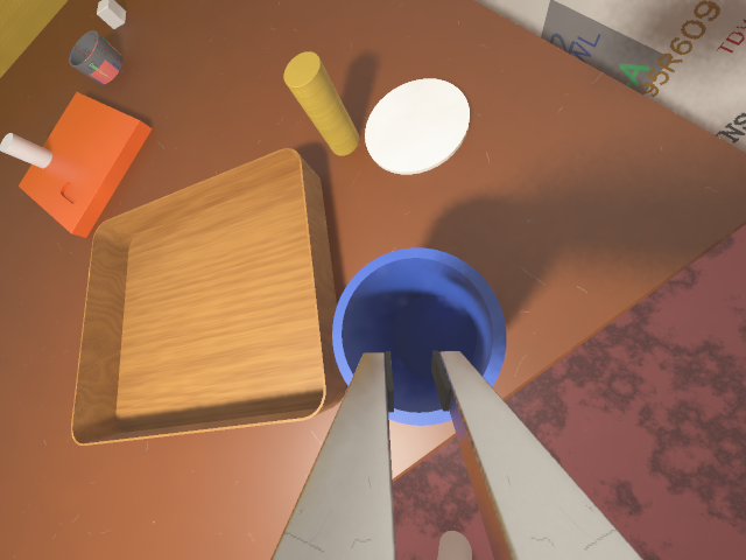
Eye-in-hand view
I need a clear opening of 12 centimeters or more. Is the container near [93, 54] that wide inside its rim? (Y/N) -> N
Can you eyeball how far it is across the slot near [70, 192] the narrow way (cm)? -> roughly 2 centimeters
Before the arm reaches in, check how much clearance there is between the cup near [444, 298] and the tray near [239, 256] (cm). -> roughly 4 centimeters
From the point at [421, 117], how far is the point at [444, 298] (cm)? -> roughly 15 centimeters
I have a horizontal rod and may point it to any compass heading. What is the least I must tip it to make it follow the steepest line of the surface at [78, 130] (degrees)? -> roughly 0°
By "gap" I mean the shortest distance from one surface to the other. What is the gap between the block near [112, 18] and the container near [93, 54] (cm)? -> roughly 5 centimeters
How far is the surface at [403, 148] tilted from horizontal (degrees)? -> roughly 0°
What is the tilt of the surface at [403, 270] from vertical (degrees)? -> roughly 1°
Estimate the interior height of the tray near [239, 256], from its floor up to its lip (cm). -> roughly 3 centimeters
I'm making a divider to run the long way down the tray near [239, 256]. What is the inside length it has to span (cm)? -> roughly 24 centimeters
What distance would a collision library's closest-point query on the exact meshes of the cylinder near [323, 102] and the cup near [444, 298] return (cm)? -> roughly 14 centimeters
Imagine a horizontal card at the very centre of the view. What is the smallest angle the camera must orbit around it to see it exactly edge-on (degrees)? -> roughly 68°
